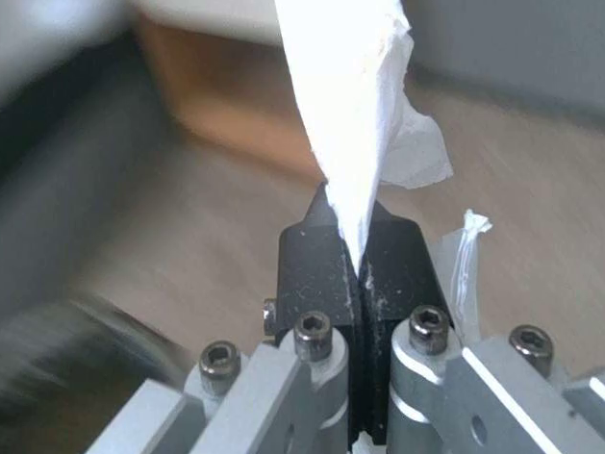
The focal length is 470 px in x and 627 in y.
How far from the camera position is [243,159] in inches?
24.14

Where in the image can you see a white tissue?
[357,88]

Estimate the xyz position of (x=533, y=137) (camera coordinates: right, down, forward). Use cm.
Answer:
(24.8, -7.3, 50.0)

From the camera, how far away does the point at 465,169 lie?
50.0 centimetres

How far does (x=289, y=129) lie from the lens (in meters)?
0.619

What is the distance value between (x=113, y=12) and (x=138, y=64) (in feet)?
0.219

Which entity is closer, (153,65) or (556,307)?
(556,307)

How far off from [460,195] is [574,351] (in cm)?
15.9

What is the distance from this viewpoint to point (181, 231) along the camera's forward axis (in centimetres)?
56.2

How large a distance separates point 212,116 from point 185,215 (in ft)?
0.455

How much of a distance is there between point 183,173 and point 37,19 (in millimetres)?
221

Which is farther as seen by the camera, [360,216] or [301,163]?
[301,163]

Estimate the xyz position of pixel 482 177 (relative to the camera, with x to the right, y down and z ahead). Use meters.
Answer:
(0.188, -0.039, 0.489)

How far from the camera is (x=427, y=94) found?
0.597 m

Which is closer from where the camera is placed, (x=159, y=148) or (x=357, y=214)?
(x=357, y=214)

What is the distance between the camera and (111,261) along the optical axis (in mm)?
573

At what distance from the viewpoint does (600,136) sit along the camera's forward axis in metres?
0.478

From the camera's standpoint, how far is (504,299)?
41.0cm
